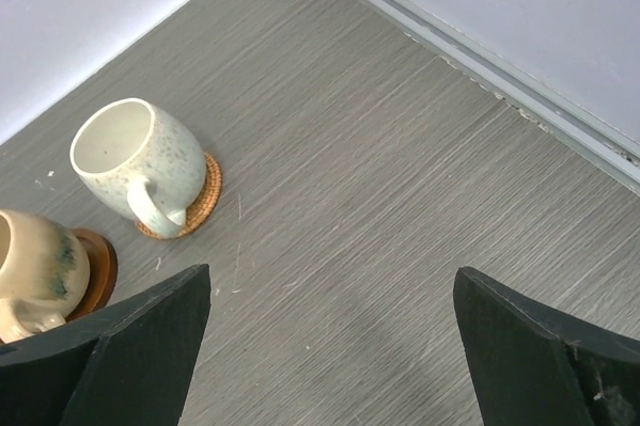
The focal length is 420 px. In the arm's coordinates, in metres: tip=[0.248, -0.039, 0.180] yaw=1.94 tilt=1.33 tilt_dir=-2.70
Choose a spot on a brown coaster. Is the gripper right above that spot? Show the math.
Brown coaster: pixel (203, 205)
Going straight down, the gripper lands at: (398, 349)
Offset right in the picture ≈ -0.169 m
Offset up in the picture ≈ 0.133 m
Picture right, in the arm's axes = (cos(yaw), sin(yaw)) = (cos(1.94), sin(1.94)) = (-0.361, 0.933)
Picture up, in the arm's axes = (-sin(yaw), cos(yaw)) = (-0.933, -0.361)
Move = offset right × picture right + offset up × picture up = -0.169 × (-0.361, 0.933) + 0.133 × (-0.933, -0.361) = (-0.063, -0.206) m
Goal = tip + move = (0.248, -0.039) + (-0.063, -0.206) = (0.185, -0.245) m
Distance to move = √((-0.063)² + (-0.206)²) = 0.215 m
Lined up (within 0.02 m)? 0.215 ≥ 0.02, so no
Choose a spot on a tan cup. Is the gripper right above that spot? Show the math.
Tan cup: pixel (44, 261)
Going straight down, the gripper lands at: (398, 349)
Offset right in the picture ≈ -0.262 m
Offset up in the picture ≈ 0.066 m
Picture right, in the arm's axes = (cos(yaw), sin(yaw)) = (cos(1.94), sin(1.94)) = (-0.361, 0.933)
Picture up, in the arm's axes = (-sin(yaw), cos(yaw)) = (-0.933, -0.361)
Move = offset right × picture right + offset up × picture up = -0.262 × (-0.361, 0.933) + 0.066 × (-0.933, -0.361) = (0.033, -0.268) m
Goal = tip + move = (0.248, -0.039) + (0.033, -0.268) = (0.281, -0.307) m
Distance to move = √(0.033² + (-0.268)²) = 0.270 m
Lined up (within 0.02 m)? 0.270 ≥ 0.02, so no
